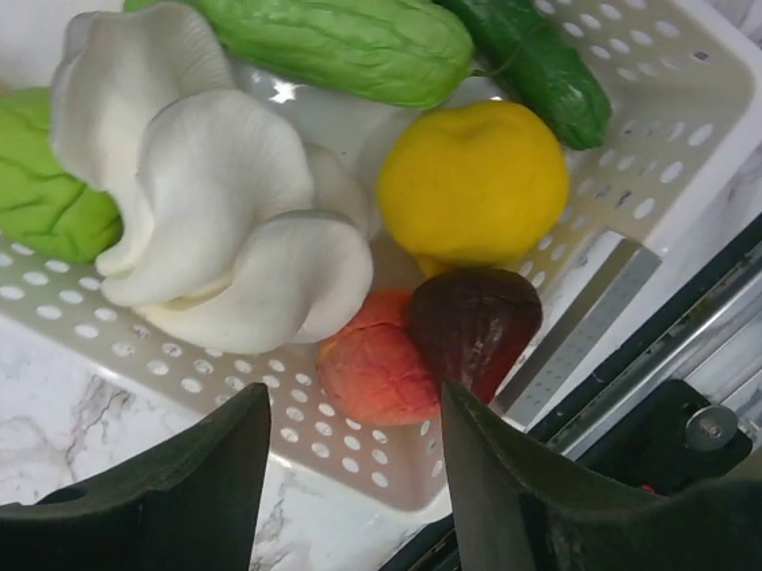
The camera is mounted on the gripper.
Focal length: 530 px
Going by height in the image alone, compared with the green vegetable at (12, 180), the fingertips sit lower.
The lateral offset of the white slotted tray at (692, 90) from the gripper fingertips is 12.1 cm right.
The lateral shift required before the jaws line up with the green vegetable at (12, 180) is 12.2 cm left.
